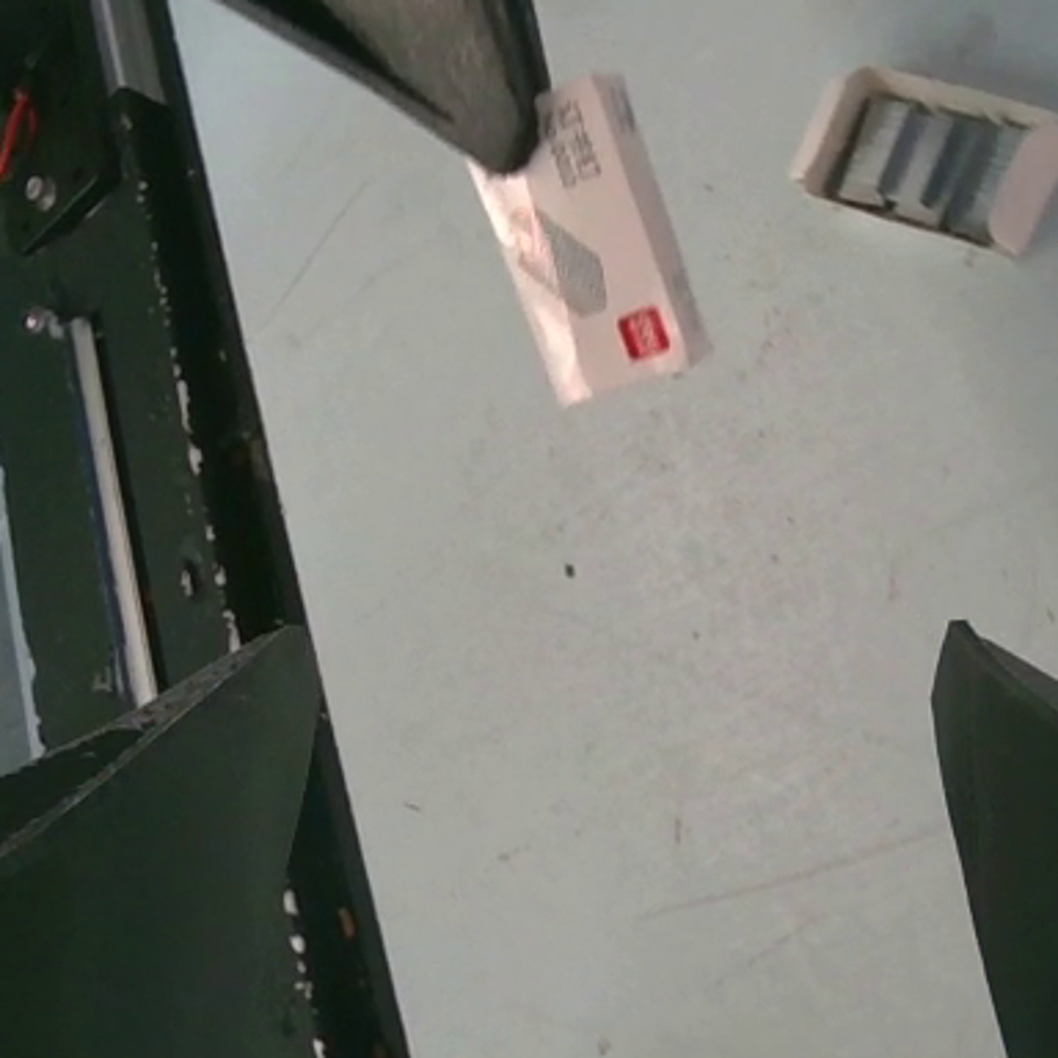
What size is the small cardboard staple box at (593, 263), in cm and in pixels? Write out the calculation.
True size ~ 5.2 cm
Edge pixels: (540, 101), (633, 381)
Size in pixels = sqrt((633 - 540)**2 + (381 - 101)**2) = 295 px
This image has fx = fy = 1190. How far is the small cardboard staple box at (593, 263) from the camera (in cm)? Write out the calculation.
Distance from the camera = focal length * true size / size in pixels = 1190 * 5.2 / 295 = 21.0 cm
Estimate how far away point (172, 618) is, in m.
0.438
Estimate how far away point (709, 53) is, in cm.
33.6
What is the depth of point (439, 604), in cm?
36.9
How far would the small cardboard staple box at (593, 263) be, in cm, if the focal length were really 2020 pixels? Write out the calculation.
Distance from the camera = focal length * true size / size in pixels = 2020 * 5.2 / 295 = 35.6 cm
